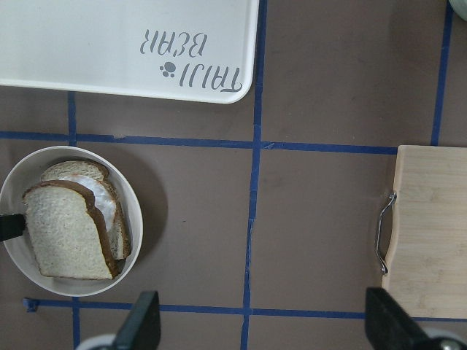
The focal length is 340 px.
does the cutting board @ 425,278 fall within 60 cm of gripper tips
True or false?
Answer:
True
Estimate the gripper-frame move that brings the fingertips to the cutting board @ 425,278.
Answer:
Right by 24.8 cm, down by 11.7 cm, forward by 29.2 cm
